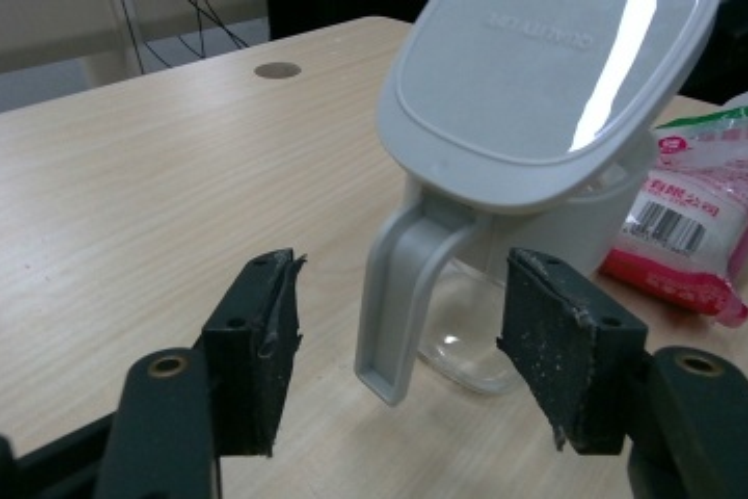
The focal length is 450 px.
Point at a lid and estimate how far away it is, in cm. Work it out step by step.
Pixel: (528, 86)
Edge pixels: (379, 106), (663, 106)
Span in the image = 663 - 379 = 284 px
Physical span ~ 7.7 cm
Distance from the camera = focal length * physical span / span in the image = 450 * 7.7 / 284 = 12.2 cm
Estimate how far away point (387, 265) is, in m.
0.139
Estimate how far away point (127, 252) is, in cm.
25.3
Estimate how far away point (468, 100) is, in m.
0.131
